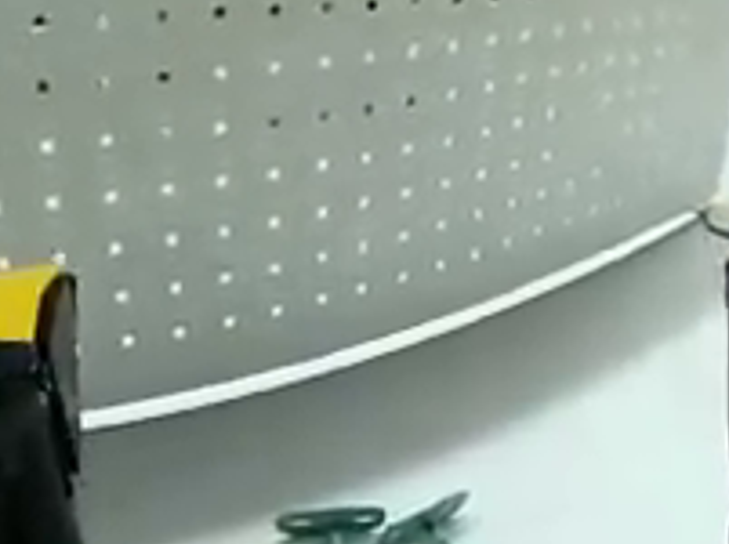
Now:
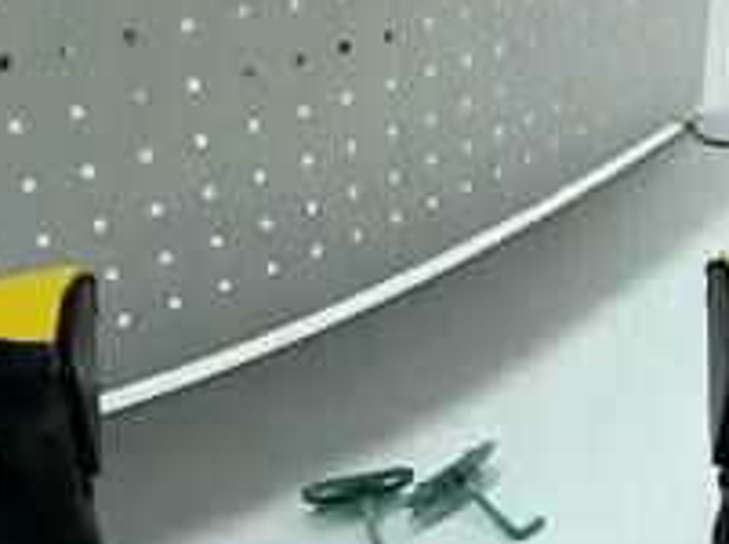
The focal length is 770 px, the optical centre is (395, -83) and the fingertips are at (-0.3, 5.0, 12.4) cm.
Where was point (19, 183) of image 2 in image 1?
[45, 199]
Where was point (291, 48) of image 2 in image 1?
[318, 104]
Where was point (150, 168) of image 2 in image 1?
[170, 201]
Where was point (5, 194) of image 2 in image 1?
[30, 208]
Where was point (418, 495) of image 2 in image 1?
[389, 536]
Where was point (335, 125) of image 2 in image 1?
[352, 181]
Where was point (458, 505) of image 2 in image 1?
out of view
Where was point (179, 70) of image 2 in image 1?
[208, 113]
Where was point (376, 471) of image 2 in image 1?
[349, 508]
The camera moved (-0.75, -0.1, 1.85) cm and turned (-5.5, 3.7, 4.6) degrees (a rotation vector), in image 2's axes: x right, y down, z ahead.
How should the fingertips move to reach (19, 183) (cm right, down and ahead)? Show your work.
Same point in image 1: (45, 199)
Lens distortion: too large to triangulate
Estimated depth ≈ 26.0 cm
Right of the camera ≈ -14.6 cm
Down from the camera ≈ 10.3 cm
Offset = (right, down, depth) - fingertips = (-14.6, 10.3, 26.0) - (-0.3, 5.0, 12.4) = (-14.3, 5.3, 13.6) cm
Would the fingertips close on that exact spot? no
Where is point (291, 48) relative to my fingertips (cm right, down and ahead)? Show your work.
Same point in image 1: (318, 104)
Lens distortion: too large to triangulate
Estimated depth ≈ 33.3 cm
Right of the camera ≈ -4.6 cm
Down from the camera ≈ 5.8 cm
Offset = (right, down, depth) - fingertips = (-4.6, 5.8, 33.3) - (-0.3, 5.0, 12.4) = (-4.3, 0.8, 20.9) cm
Would the fingertips close on that exact spot? no
